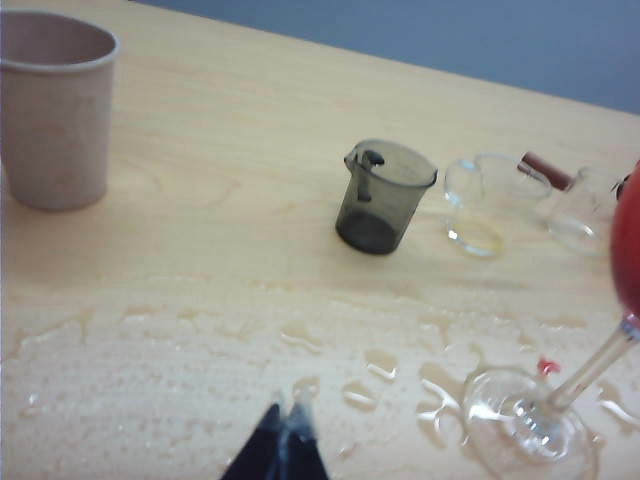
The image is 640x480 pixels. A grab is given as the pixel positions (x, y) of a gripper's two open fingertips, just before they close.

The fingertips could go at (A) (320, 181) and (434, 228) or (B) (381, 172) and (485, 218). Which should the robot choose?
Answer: A

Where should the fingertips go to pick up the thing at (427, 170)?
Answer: [[325, 176], [434, 219]]

